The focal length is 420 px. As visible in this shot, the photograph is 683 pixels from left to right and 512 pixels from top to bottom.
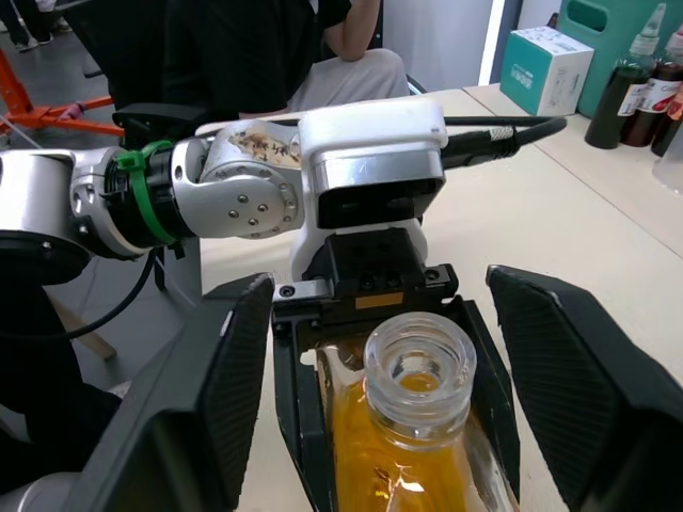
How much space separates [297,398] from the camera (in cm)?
12.5

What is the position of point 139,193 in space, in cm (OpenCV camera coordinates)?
(-10.5, -2.9, 21.5)

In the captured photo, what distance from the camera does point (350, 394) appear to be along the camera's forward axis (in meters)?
0.125

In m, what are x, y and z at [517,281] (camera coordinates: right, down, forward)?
(0.038, 0.007, 0.091)

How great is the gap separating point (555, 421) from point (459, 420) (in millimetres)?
34

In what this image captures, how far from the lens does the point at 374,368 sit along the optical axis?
104 millimetres

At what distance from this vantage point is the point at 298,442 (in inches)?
4.53

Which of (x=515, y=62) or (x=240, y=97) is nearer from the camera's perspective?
(x=515, y=62)

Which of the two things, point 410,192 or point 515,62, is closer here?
point 410,192

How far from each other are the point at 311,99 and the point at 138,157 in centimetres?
96.4

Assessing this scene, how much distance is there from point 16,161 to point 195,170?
9.7cm

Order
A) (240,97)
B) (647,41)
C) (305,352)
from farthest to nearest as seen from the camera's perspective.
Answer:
(240,97) > (647,41) > (305,352)

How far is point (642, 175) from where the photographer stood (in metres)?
0.447

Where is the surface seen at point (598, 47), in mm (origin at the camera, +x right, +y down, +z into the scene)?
(303, -241, 494)

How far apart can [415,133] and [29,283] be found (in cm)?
22.9

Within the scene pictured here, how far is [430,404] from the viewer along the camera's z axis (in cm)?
9.8

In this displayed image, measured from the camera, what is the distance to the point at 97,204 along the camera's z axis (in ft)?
0.701

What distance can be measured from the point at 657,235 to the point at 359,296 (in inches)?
14.37

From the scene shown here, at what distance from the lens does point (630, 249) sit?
0.365 meters

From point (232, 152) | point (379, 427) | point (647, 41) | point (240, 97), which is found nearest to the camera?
point (379, 427)

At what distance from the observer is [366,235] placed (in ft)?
0.499

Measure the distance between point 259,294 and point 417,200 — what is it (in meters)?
0.062

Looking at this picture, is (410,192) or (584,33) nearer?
(410,192)
